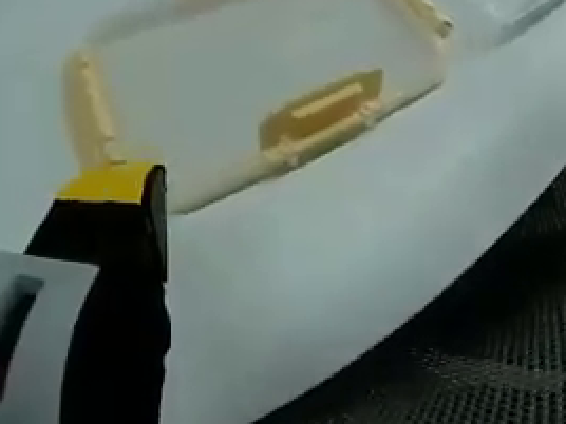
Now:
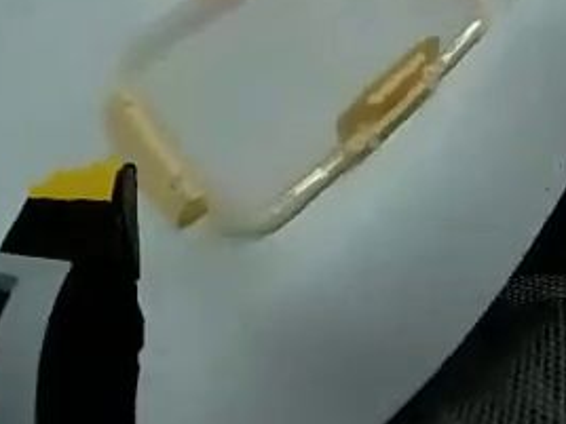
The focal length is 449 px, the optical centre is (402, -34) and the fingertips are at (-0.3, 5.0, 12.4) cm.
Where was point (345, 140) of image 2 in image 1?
[265, 148]
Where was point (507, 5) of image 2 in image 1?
[470, 64]
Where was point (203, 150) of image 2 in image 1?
[139, 123]
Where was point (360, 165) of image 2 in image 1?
[280, 177]
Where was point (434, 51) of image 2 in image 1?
[374, 86]
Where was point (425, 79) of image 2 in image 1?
[362, 112]
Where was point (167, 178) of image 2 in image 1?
[98, 135]
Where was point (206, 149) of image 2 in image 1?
[142, 123]
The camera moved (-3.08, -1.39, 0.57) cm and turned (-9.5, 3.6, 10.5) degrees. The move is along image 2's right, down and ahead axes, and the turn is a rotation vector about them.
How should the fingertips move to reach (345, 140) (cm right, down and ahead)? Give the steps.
Match in image 1: (265, 148)
Lens distortion: large, but it mostly cancels out here
Without the rotation = (265, 148) rotated by (9.5, -3.6, -10.5) degrees = (270, 92)
Shift in x = 270 - 345 = -75 px
Pixels from centre = 270 - 402 = -132 px
Depth = (focal length × move right - pixels from centre × move ahead) / shift = (449 × (-3.08) - (-132) × 0.57) / (-75) = (-1382.92 - (-75.24)) / (-75) = -1307.68 / (-75) = 17.4 cm
Right of the camera ≈ -2.3 cm
Down from the camera ≈ 7.1 cm
Offset = (right, down, depth) - fingertips = (-2.3, 7.1, 17.4) - (-0.3, 5.0, 12.4) = (-2.0, 2.1, 5.0) cm
If I closed now, would that point be between the fingertips? no
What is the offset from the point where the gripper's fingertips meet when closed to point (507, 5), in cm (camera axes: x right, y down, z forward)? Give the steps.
Match in image 1: (470, 64)
Lens distortion: small
Without the rotation = (470, 64) rotated by (9.5, -3.6, -10.5) degrees = (450, -23)
Shift in x = 450 - 507 = -57 px
Pixels from centre = 450 - 402 = 48 px
Depth = (focal length × move right - pixels from centre × move ahead) / shift = (449 × (-3.08) - 48 × 0.57) / (-57) = (-1382.92 - 27.36) / (-57) = -1410.28 / (-57) = 24.7 cm
Right of the camera ≈ 6.0 cm
Down from the camera ≈ 2.2 cm
Offset = (right, down, depth) - fingertips = (6.0, 2.2, 24.7) - (-0.3, 5.0, 12.4) = (6.3, -2.8, 12.3) cm
If I closed now, would that point be between the fingertips? no
